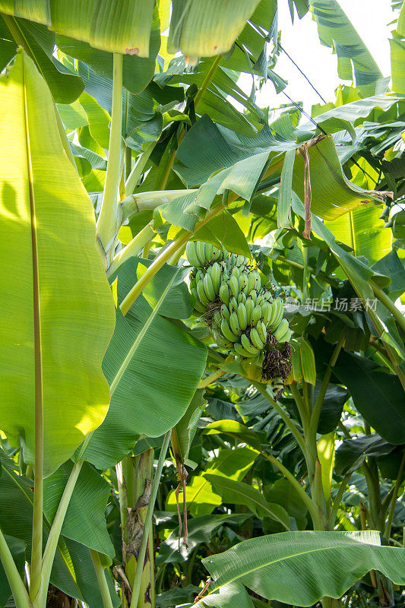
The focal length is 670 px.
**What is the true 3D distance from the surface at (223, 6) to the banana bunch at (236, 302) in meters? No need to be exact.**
1.4 meters

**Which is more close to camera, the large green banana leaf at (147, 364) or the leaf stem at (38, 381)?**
the leaf stem

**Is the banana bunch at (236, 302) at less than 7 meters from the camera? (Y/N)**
Y

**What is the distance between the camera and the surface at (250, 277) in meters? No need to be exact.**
3.3 meters

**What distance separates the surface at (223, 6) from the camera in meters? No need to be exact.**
2.2 meters

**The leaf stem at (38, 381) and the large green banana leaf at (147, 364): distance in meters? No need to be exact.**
0.7 meters

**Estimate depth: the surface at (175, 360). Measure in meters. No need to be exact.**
3.0 meters

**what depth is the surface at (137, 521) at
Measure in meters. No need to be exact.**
3.2 meters

